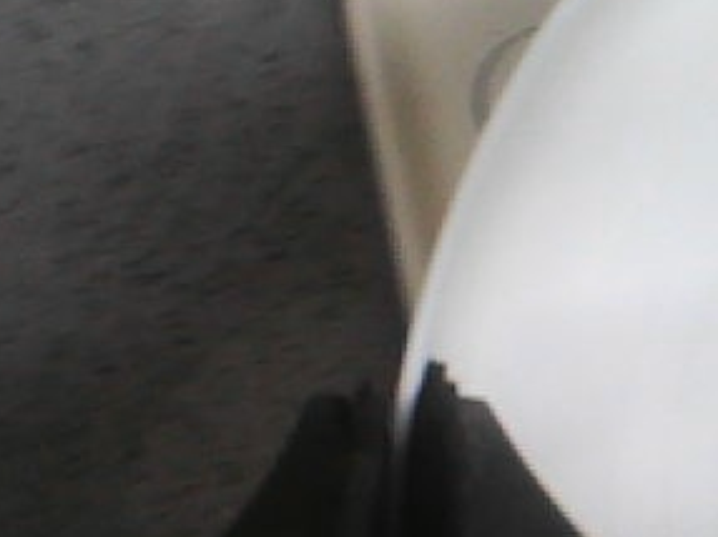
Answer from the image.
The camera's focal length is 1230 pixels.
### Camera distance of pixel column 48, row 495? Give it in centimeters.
22.9 cm.

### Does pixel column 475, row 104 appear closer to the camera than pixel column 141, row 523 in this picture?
No.

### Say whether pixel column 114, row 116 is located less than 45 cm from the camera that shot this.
Yes.

